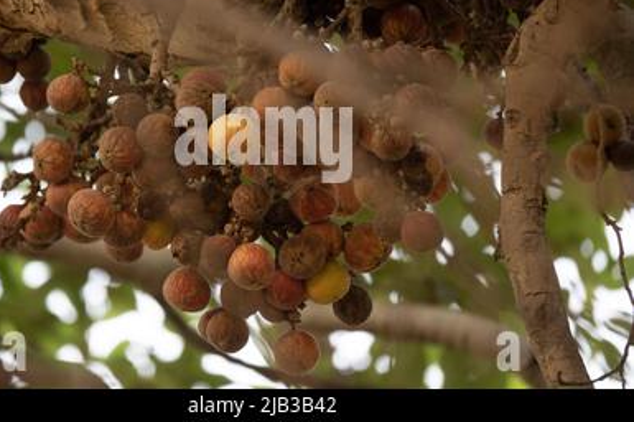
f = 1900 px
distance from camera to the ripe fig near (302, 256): 112.3 centimeters
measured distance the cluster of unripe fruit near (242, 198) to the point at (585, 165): 20.5 centimeters
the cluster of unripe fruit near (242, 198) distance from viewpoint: 109.8 centimeters
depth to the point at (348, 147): 106.5 centimeters
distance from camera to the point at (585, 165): 112.5 centimeters
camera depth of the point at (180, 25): 121.1 centimeters
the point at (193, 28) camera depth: 120.6 centimeters
